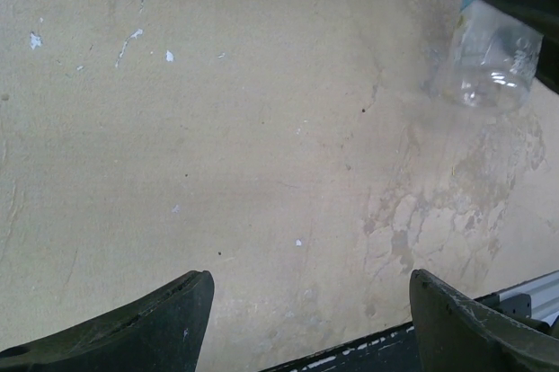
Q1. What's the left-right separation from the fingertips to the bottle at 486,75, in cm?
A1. right: 12.7 cm

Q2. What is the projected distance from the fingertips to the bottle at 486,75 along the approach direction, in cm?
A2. roughly 19.3 cm

